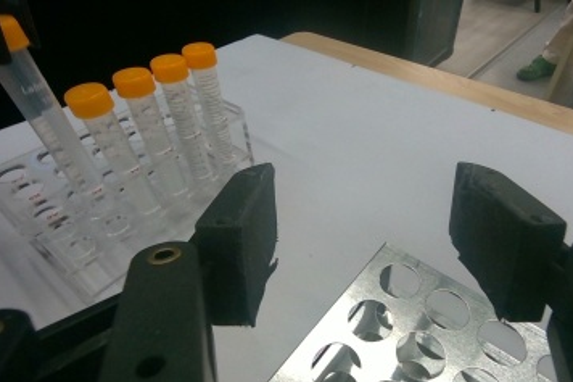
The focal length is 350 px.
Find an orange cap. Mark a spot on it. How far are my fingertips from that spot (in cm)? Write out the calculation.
Where the fingertips would meet: pixel (366, 220), depth: about 11.2 cm
Orange cap: pixel (87, 97), depth: about 18.3 cm
Ahead = object depth - fingertip depth = 18.3 - 11.2 = 7.1 cm
Right of the fingertips: about -14.2 cm
Down from the fingertips: about -6.0 cm
Distance = sqrt(ahead^2 + right^2 + down^2) = sqrt(7.1^2 + (-14.2)^2 + (-6.0)^2) = 17.0 cm
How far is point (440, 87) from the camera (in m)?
0.483
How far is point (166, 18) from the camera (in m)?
0.835
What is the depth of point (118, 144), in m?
0.208
